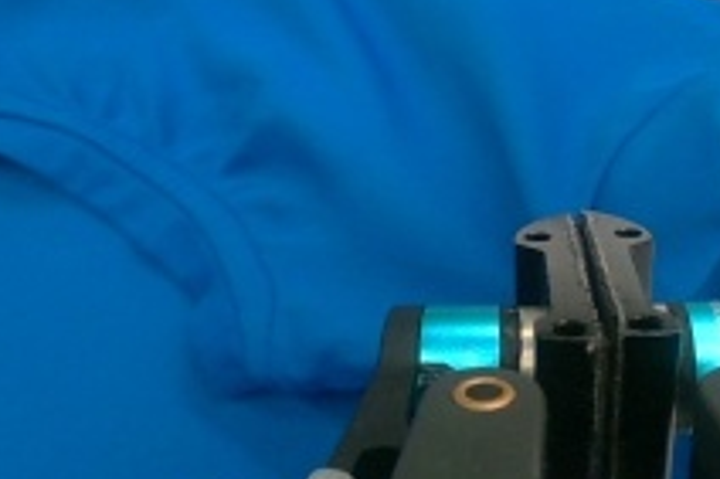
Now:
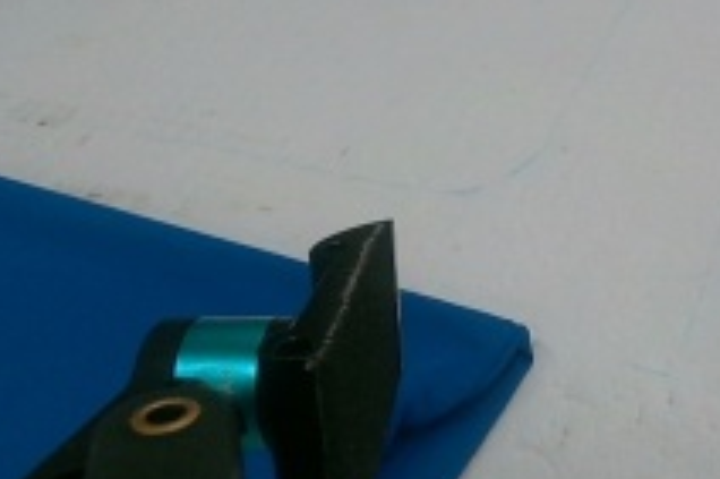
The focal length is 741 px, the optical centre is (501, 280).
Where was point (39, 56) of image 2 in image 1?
out of view
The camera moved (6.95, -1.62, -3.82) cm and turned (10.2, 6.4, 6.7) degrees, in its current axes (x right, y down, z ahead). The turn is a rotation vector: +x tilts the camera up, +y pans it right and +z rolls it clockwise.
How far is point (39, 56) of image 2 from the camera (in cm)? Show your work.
Same point in image 1: out of view, so can't triangulate
Estimated depth ≈ 38.1 cm
